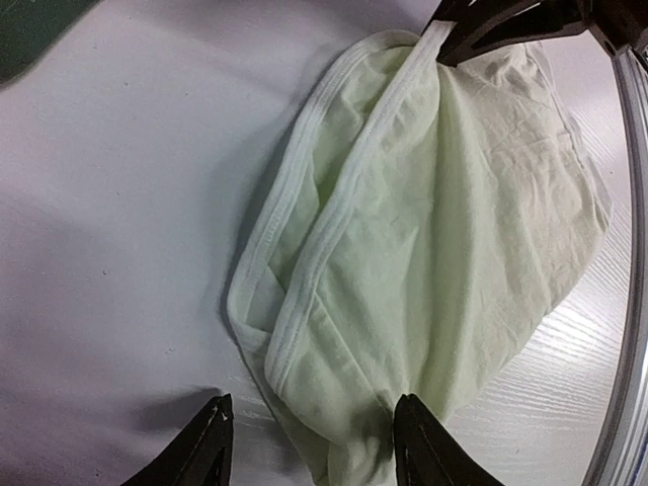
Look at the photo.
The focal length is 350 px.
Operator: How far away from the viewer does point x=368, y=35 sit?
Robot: Looks like 136mm.
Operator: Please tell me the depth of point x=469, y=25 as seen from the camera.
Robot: 116mm or so.
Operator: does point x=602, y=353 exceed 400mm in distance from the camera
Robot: No
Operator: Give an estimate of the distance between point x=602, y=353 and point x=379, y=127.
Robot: 206mm
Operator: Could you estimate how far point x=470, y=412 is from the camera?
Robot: Somewhere near 122mm.
